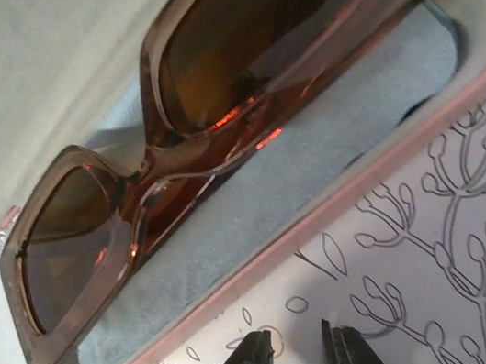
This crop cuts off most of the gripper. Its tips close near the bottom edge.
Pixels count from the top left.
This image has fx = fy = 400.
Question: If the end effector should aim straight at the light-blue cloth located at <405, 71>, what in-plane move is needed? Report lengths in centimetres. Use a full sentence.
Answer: Pointing the fingers straight at the light-blue cloth located at <405, 71> calls for a shift of 2.2 cm to the right and 6.3 cm up.

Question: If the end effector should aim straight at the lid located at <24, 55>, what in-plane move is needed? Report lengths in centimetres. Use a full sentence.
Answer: Pointing the fingers straight at the lid located at <24, 55> calls for a shift of 7.8 cm to the left and 6.5 cm up.

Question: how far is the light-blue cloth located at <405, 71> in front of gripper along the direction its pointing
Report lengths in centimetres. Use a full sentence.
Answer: Along the tool axis, the light-blue cloth located at <405, 71> sits beyond the tool tip by 2.2 cm.

